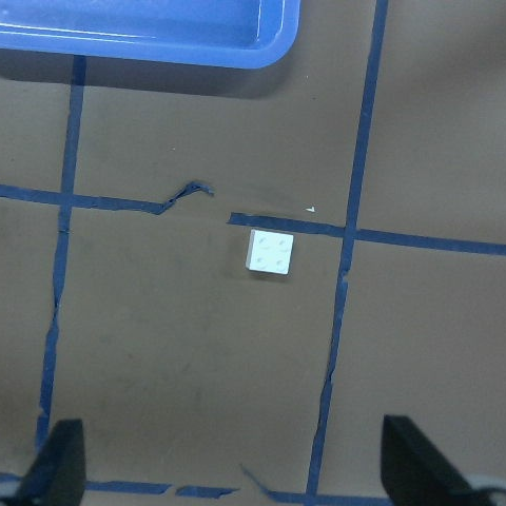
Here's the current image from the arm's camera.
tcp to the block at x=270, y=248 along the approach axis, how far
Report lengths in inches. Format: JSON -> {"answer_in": 9.4}
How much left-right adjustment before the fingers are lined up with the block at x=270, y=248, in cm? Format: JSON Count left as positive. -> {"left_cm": -4.9}
